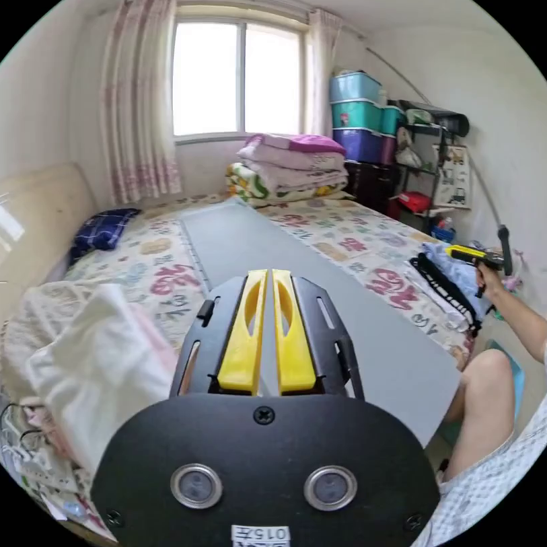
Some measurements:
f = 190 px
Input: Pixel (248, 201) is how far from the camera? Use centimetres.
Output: around 134.3 centimetres
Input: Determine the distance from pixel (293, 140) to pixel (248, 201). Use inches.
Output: around 21.8 inches
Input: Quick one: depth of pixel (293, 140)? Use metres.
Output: around 1.134 metres
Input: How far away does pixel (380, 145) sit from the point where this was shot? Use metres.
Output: around 1.563 metres
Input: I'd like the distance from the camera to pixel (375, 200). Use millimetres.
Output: around 1875 millimetres
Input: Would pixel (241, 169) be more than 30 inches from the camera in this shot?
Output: yes
